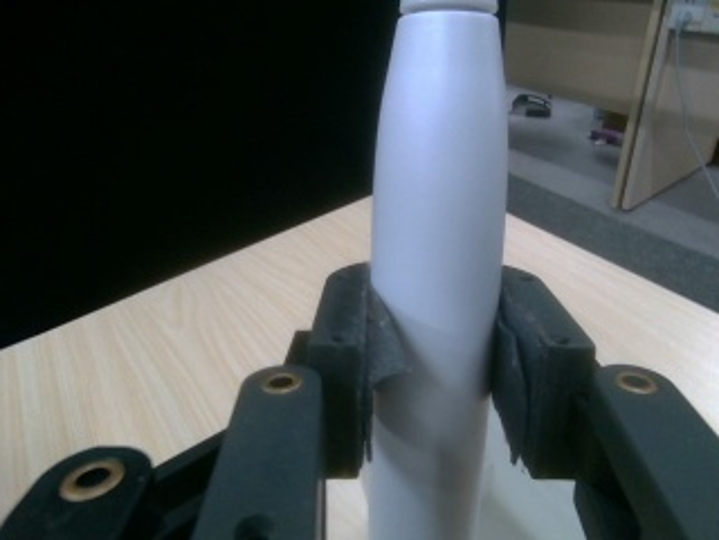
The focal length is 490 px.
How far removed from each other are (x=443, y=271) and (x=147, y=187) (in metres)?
0.518

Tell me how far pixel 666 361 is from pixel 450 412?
1.112ft

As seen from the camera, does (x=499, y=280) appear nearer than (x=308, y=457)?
No

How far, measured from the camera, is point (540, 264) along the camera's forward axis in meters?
0.456

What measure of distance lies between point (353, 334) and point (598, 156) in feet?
8.031

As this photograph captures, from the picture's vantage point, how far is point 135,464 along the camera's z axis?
0.061m

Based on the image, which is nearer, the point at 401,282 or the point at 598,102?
the point at 401,282

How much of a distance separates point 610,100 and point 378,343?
1939 millimetres

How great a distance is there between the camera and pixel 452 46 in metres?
0.081

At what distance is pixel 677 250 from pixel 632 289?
144.2cm

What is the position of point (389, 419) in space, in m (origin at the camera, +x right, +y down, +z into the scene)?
(0.006, 0.029, 0.095)

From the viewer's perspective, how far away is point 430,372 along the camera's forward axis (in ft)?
0.295

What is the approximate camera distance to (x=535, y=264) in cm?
45.7

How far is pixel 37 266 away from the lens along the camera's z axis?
20.19 inches

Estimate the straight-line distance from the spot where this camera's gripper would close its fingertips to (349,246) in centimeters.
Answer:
41.1

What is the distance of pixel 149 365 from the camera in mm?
413

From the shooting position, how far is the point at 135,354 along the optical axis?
42.7 cm

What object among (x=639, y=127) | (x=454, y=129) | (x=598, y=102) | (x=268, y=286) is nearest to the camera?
(x=454, y=129)

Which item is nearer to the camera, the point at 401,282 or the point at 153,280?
the point at 401,282

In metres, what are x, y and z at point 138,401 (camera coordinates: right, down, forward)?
(-0.170, 0.102, 0.383)

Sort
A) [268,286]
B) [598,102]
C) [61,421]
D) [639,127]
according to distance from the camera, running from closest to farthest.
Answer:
[61,421] < [268,286] < [639,127] < [598,102]

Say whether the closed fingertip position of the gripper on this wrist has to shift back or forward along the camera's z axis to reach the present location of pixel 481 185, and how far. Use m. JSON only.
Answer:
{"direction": "back", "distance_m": 0.027}

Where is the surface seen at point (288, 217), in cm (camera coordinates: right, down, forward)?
(-9.0, -6.8, 63.6)

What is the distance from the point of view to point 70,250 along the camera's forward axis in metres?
0.523

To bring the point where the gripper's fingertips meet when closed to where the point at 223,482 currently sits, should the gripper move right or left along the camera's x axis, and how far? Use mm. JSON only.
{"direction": "left", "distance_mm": 29}

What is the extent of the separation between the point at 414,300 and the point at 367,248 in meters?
0.428

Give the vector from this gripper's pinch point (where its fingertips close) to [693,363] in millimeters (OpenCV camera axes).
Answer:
(234, 61, 237)
